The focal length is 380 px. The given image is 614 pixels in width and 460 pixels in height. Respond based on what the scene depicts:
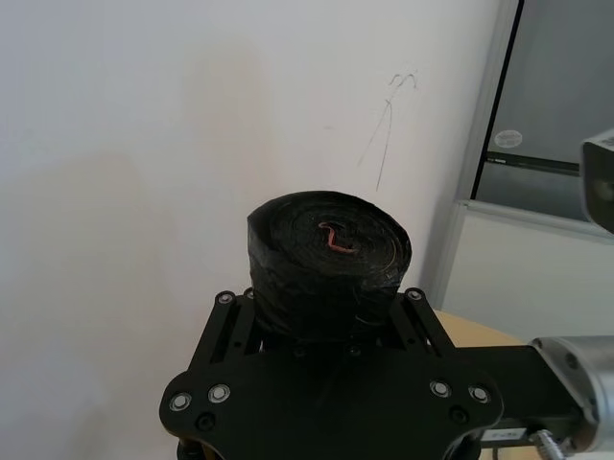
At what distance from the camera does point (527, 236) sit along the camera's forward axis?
34.77 inches

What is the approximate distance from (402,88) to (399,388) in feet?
1.53

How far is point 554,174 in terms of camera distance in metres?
1.06

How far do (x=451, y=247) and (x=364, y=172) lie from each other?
0.58 m

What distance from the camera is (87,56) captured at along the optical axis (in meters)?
0.16

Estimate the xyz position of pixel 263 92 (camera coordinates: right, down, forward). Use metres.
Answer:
(-0.030, -0.098, 0.266)

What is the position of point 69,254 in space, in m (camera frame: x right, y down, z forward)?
(-0.106, 0.010, 0.168)

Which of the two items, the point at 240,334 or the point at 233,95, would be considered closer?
the point at 240,334

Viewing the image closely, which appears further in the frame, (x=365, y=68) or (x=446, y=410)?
(x=365, y=68)

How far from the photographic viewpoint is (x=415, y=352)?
0.465ft

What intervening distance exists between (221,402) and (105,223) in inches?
4.47

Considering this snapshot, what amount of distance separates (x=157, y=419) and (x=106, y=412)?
4.6cm

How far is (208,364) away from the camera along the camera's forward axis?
13.6cm

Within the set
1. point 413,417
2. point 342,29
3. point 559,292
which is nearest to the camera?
point 413,417

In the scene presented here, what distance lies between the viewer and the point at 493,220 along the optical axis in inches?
35.69

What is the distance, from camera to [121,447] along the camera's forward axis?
215mm

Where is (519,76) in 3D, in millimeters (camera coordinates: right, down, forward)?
(585, -427, 1026)

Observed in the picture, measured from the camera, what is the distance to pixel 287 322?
5.43 inches

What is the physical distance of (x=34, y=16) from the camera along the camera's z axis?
0.458 ft

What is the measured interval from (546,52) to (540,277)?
0.60m

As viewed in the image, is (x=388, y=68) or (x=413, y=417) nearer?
(x=413, y=417)

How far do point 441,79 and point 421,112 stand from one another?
0.10 metres

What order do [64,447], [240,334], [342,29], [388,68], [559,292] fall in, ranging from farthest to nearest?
[559,292] → [388,68] → [342,29] → [64,447] → [240,334]
